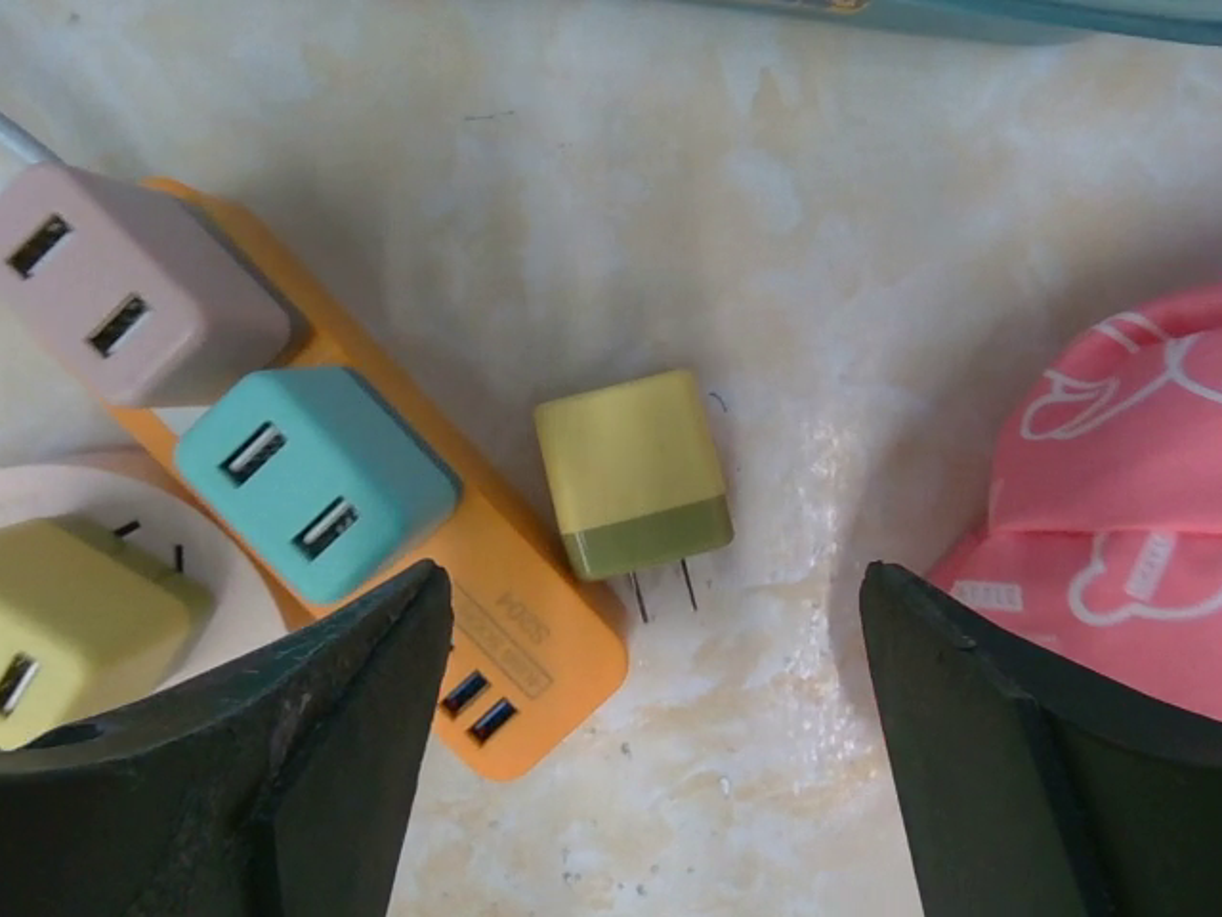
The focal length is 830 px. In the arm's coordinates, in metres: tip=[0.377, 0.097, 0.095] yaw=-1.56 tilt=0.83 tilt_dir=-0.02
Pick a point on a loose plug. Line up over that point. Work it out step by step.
Loose plug: at (632, 474)
Spot straight below the gripper: (657, 542)
Gap right in the picture ≈ -0.006 m
Gap up in the picture ≈ 0.016 m
Picture right, in the arm's axes = (cos(yaw), sin(yaw)) = (cos(-1.56), sin(-1.56)) = (0.011, -1.000)
Picture up, in the arm's axes = (-sin(yaw), cos(yaw)) = (1.000, 0.011)
Move = gap right · picture right + gap up · picture up = -0.006 · (0.011, -1.000) + 0.016 · (1.000, 0.011) = (0.016, 0.006) m
New position = tip + move = (0.377, 0.097) + (0.016, 0.006) = (0.393, 0.103) m
Distance to move = √(0.016² + 0.006²) = 0.017 m
Already lined up (within 0.02 m)? 0.017 < 0.02, so yes
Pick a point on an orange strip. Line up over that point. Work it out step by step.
Orange strip: at (505, 631)
Spot straight below the gripper: (657, 542)
Gap right in the picture ≈ -0.036 m
Gap up in the picture ≈ -0.022 m
Picture right, in the arm's axes = (cos(yaw), sin(yaw)) = (cos(-1.56), sin(-1.56)) = (0.011, -1.000)
Picture up, in the arm's axes = (-sin(yaw), cos(yaw)) = (1.000, 0.011)
Move = gap right · picture right + gap up · picture up = -0.036 · (0.011, -1.000) + (-0.022) · (1.000, 0.011) = (-0.022, 0.036) m
New position = tip + move = (0.377, 0.097) + (-0.022, 0.036) = (0.355, 0.133) m
Distance to move = √((-0.022)² + 0.036²) = 0.042 m
Already lined up (within 0.02 m)? 0.042 ≥ 0.02, so no
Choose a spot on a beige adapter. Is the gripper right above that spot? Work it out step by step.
Beige adapter: at (123, 283)
Spot straight below the gripper: (657, 542)
Gap right in the picture ≈ -0.092 m
Gap up in the picture ≈ 0.050 m
Picture right, in the arm's axes = (cos(yaw), sin(yaw)) = (cos(-1.56), sin(-1.56)) = (0.011, -1.000)
Picture up, in the arm's axes = (-sin(yaw), cos(yaw)) = (1.000, 0.011)
Move = gap right · picture right + gap up · picture up = -0.092 · (0.011, -1.000) + 0.050 · (1.000, 0.011) = (0.049, 0.093) m
New position = tip + move = (0.377, 0.097) + (0.049, 0.093) = (0.426, 0.190) m
Distance to move = √(0.049² + 0.093²) = 0.105 m
Lined up (within 0.02 m)? 0.105 ≥ 0.02, so no
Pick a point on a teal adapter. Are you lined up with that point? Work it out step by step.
Teal adapter: at (314, 478)
Spot straight below the gripper: (657, 542)
Gap right in the picture ≈ -0.061 m
Gap up in the picture ≈ 0.018 m
Picture right, in the arm's axes = (cos(yaw), sin(yaw)) = (cos(-1.56), sin(-1.56)) = (0.011, -1.000)
Picture up, in the arm's axes = (-sin(yaw), cos(yaw)) = (1.000, 0.011)
Move = gap right · picture right + gap up · picture up = -0.061 · (0.011, -1.000) + 0.018 · (1.000, 0.011) = (0.017, 0.061) m
New position = tip + move = (0.377, 0.097) + (0.017, 0.061) = (0.394, 0.158) m
Distance to move = √(0.017² + 0.061²) = 0.063 m
Lined up (within 0.02 m)? 0.063 ≥ 0.02, so no
